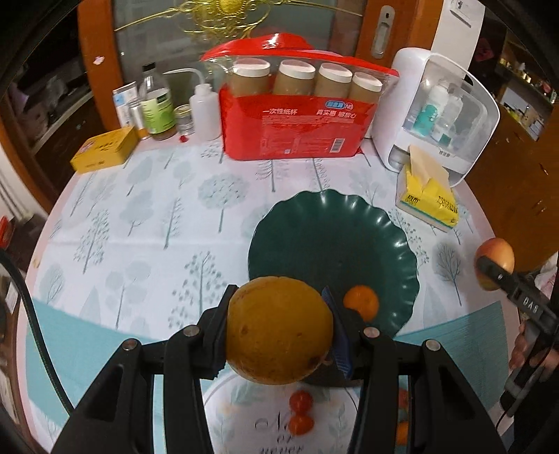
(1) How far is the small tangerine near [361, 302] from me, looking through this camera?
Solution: 8.9 inches
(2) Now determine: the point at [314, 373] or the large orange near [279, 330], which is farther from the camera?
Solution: the point at [314, 373]
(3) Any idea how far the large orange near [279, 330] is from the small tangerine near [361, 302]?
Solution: 7.1 inches
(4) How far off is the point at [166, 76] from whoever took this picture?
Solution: 12.7 inches
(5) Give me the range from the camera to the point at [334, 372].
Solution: 7.6 inches
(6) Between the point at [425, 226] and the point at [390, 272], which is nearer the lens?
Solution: the point at [390, 272]
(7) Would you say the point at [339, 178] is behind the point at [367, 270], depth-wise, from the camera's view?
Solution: yes
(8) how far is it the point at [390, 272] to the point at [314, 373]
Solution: 7.1 inches
